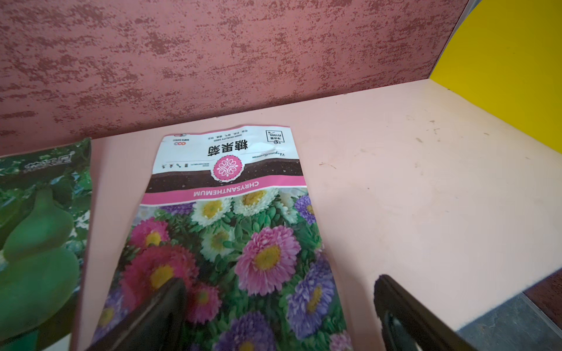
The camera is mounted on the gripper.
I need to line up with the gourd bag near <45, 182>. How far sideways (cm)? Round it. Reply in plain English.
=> Seen from the wrist camera, the gourd bag near <45, 182> is offset from the fingertips by 16 cm left.
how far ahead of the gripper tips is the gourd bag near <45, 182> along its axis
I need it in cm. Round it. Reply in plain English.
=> Measured along the approach axis, the fingertips are short of the gourd bag near <45, 182> by 5 cm.
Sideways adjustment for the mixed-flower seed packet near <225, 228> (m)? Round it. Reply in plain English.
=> The side offset from the fingertips to the mixed-flower seed packet near <225, 228> works out to 0.03 m left.
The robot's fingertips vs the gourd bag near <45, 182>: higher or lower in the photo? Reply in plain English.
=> In the photo, the robot's fingertips appear lower than the gourd bag near <45, 182>.
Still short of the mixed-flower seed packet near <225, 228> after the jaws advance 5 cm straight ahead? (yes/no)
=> no
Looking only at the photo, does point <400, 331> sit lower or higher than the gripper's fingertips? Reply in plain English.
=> In the photo, point <400, 331> appears lower than the gripper's fingertips.
